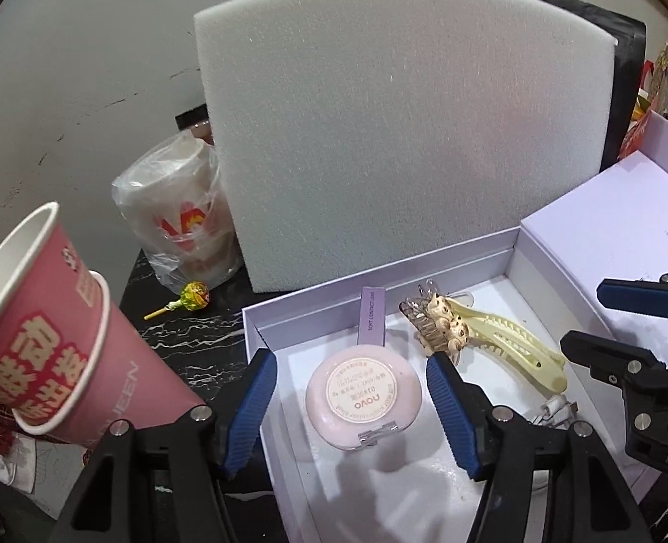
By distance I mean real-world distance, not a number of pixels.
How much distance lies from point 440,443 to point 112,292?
2.178 feet

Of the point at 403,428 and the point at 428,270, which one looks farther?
the point at 428,270

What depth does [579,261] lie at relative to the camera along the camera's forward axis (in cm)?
15.9

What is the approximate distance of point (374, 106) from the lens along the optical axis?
6.66 inches

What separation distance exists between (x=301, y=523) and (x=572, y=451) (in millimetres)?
129

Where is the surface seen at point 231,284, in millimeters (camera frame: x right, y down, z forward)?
(-100, 12, 277)

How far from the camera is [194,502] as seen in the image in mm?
43

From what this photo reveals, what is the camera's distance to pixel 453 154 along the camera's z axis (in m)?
0.187

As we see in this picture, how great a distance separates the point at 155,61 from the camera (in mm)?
261

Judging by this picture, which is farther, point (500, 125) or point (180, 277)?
point (180, 277)

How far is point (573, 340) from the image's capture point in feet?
0.344

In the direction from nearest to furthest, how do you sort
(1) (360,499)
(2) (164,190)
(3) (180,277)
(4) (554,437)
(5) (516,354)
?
(4) (554,437) < (1) (360,499) < (5) (516,354) < (2) (164,190) < (3) (180,277)

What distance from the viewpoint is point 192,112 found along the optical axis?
0.941 feet

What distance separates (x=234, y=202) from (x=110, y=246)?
416 millimetres

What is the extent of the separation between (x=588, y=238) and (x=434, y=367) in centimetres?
17.8

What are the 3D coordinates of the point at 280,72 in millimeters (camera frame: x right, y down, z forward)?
(-36, -128, 157)

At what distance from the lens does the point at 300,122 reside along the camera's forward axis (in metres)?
0.177

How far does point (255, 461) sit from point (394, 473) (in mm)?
91

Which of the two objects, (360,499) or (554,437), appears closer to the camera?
(554,437)

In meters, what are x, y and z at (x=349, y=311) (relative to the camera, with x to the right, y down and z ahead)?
(0.011, 0.028, 0.206)

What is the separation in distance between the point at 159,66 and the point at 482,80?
37.8 centimetres

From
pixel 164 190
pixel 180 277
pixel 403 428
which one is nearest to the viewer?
pixel 403 428

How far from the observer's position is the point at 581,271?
15.4cm
